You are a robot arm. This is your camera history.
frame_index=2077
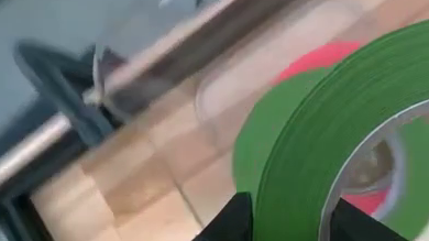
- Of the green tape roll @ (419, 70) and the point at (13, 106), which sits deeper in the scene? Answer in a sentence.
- Comparing how far the green tape roll @ (419, 70) and the point at (13, 106) are from the camera, the farther is the point at (13, 106).
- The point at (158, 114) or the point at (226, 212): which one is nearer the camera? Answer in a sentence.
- Of the point at (158, 114) and the point at (226, 212), the lower depth value goes to the point at (226, 212).
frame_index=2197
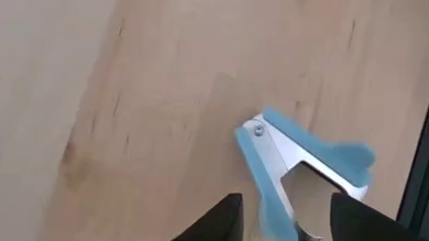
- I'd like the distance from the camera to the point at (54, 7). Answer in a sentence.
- From the look of it, the point at (54, 7) is 14.5 centimetres from the camera.
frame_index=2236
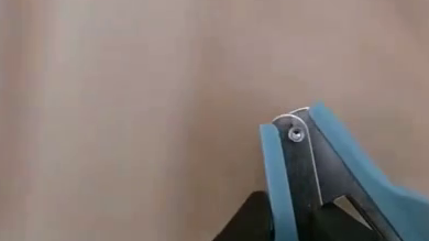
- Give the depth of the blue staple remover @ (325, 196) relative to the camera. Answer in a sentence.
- In this image, the depth of the blue staple remover @ (325, 196) is roughly 9.1 centimetres.
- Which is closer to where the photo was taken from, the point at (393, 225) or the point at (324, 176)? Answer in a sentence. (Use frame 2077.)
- Checking the point at (393, 225) against the point at (324, 176), the one with less depth is the point at (324, 176).
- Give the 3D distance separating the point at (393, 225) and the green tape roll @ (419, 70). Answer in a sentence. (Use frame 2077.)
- Between the point at (393, 225) and the green tape roll @ (419, 70), the distance is 13.0 centimetres.
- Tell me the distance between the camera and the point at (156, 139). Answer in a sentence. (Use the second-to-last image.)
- The picture puts the point at (156, 139) at a depth of 14.8 centimetres.
